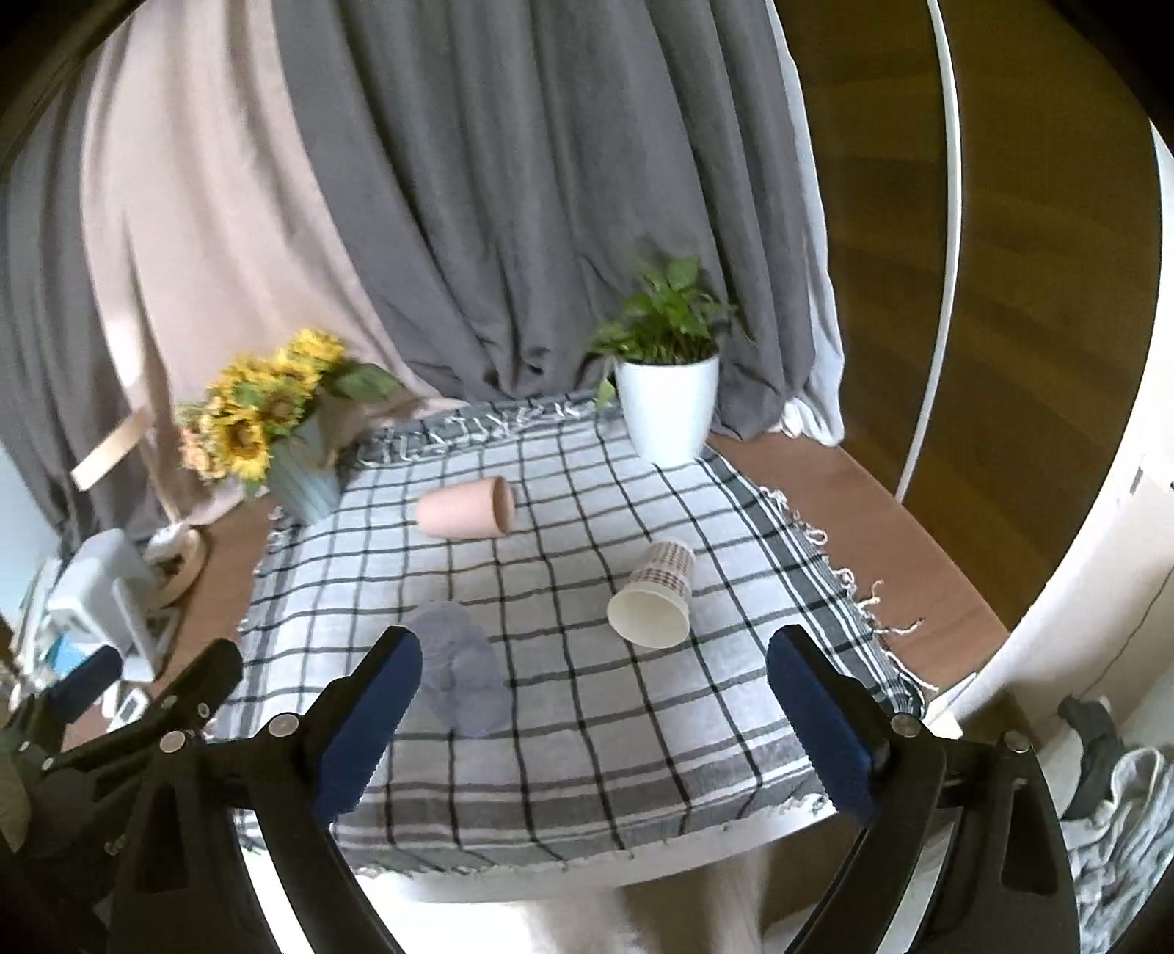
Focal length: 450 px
Operator: quick q: the houndstooth paper cup at [650, 610] or the white plant pot at [666, 402], which is smaller in real life?
Robot: The houndstooth paper cup
Operator: quick one: does the white plant pot at [666, 402] move right or left to get to the pink cup at [478, 508]?
Robot: Left
Operator: Relative to the photo, should the houndstooth paper cup at [650, 610] be pushed down or up so it arrives at the white plant pot at [666, 402]?
Robot: Up
Operator: Is the pink cup at [478, 508] too big across to fit between gripper fingers set to 0.038 meters?
Robot: Yes
Operator: camera frame: the location of the pink cup at [478, 508] relative to the houndstooth paper cup at [650, 610], as left/right, up/down, forward/back distances? Measure in m.
Robot: Left by 0.179 meters / up by 0.088 meters / forward by 0.118 meters
